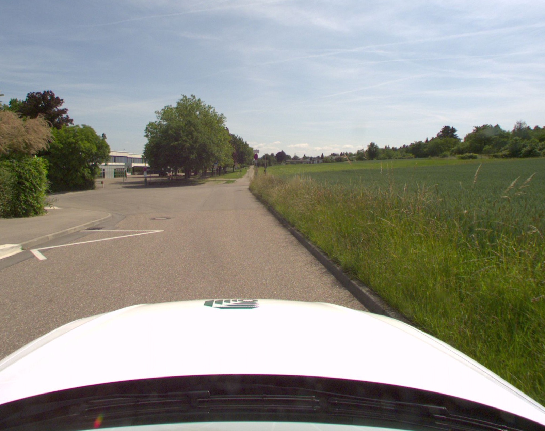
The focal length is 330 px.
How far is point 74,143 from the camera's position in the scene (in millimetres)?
38083

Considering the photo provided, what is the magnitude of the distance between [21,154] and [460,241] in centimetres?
1454

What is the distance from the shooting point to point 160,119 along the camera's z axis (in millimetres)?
59152

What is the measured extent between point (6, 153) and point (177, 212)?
271 inches

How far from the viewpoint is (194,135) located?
4850 centimetres

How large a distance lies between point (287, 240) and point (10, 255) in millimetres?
5772

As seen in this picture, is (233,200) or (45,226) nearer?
(45,226)

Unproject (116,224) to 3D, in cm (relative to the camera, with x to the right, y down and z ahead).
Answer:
(-523, 31, 1053)

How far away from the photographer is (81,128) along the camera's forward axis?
40126mm

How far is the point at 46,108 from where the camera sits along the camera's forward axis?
39.8 metres

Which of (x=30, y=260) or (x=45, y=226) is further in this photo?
(x=45, y=226)

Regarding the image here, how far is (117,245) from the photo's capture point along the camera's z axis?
6.93 meters

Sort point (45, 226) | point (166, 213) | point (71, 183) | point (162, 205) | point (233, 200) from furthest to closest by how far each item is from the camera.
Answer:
point (71, 183) → point (233, 200) → point (162, 205) → point (166, 213) → point (45, 226)

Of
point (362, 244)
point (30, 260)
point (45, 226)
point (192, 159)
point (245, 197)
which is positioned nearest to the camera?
point (362, 244)

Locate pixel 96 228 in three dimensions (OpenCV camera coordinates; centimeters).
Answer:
(-533, 42, 943)

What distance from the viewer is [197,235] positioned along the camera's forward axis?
8.37m

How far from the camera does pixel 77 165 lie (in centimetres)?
3929

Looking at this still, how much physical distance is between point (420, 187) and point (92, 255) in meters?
8.04

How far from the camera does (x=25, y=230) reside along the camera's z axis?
805 centimetres

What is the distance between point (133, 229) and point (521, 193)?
30.1 ft

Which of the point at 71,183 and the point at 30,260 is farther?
the point at 71,183

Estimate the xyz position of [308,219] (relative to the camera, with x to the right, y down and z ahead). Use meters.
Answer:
(0.81, 0.08, 8.29)

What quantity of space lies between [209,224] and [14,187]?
7.22 metres
